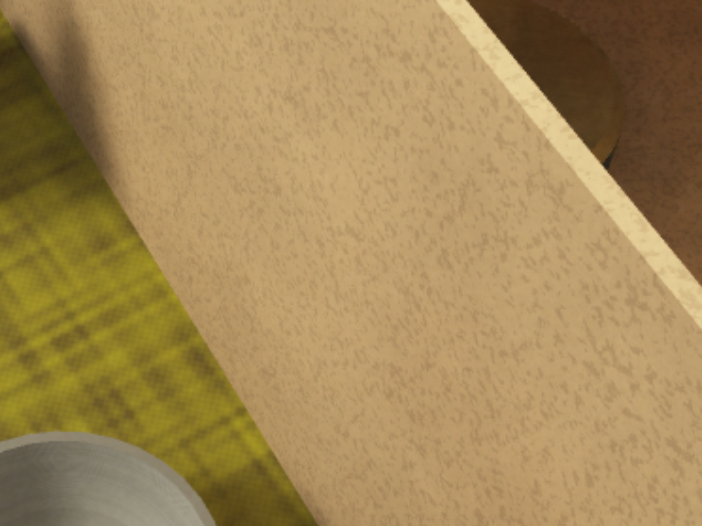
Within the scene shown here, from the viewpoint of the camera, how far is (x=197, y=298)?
19.40 inches

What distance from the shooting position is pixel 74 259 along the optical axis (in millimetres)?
517

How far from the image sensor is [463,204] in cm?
30.9

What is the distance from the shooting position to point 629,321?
0.271m

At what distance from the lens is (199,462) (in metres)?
0.479
